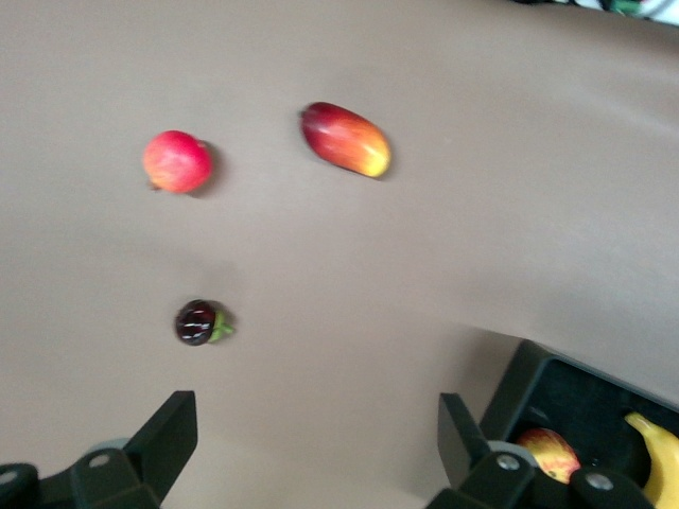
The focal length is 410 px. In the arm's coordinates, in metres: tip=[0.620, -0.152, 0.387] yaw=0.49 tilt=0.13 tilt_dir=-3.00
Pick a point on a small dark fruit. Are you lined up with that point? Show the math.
Small dark fruit: at (198, 321)
Going straight down, the gripper lands at: (372, 292)
Gap right in the image: about -0.225 m
Gap up in the image: about -0.032 m
Image right, in the arm's axes = (cos(yaw), sin(yaw)) = (cos(0.49), sin(0.49)) = (0.882, 0.471)
Image up, in the arm's axes = (-sin(yaw), cos(yaw)) = (-0.471, 0.882)
Move = gap right * image right + gap up * image up = -0.225 * (0.882, 0.471) + (-0.032) * (-0.471, 0.882) = (-0.183, -0.134) m
New position = tip + move = (0.620, -0.152) + (-0.183, -0.134) = (0.437, -0.286) m
Length of the move = sqrt((-0.183)^2 + (-0.134)^2) = 0.227 m
Lined up (within 0.02 m)? 0.227 >= 0.02, so no
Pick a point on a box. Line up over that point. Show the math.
Box: at (530, 374)
Going straight down, the gripper lands at: (372, 292)
Gap right in the image: about 0.176 m
Gap up in the image: about -0.079 m
Image right, in the arm's axes = (cos(yaw), sin(yaw)) = (cos(0.49), sin(0.49)) = (0.882, 0.471)
Image up, in the arm's axes = (-sin(yaw), cos(yaw)) = (-0.471, 0.882)
Move = gap right * image right + gap up * image up = 0.176 * (0.882, 0.471) + (-0.079) * (-0.471, 0.882) = (0.192, 0.013) m
New position = tip + move = (0.620, -0.152) + (0.192, 0.013) = (0.812, -0.139) m
Length of the move = sqrt(0.192^2 + 0.013^2) = 0.192 m
Lined up to begin with (within 0.02 m)? 0.192 >= 0.02, so no
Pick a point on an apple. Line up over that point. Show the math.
Apple: at (551, 451)
Going straight down, the gripper lands at: (372, 292)
Gap right in the image: about 0.206 m
Gap up in the image: about -0.177 m
Image right, in the arm's axes = (cos(yaw), sin(yaw)) = (cos(0.49), sin(0.49)) = (0.882, 0.471)
Image up, in the arm's axes = (-sin(yaw), cos(yaw)) = (-0.471, 0.882)
Move = gap right * image right + gap up * image up = 0.206 * (0.882, 0.471) + (-0.177) * (-0.471, 0.882) = (0.265, -0.059) m
New position = tip + move = (0.620, -0.152) + (0.265, -0.059) = (0.885, -0.211) m
Length of the move = sqrt(0.265^2 + (-0.059)^2) = 0.271 m
Lined up to begin with (within 0.02 m)? 0.271 >= 0.02, so no
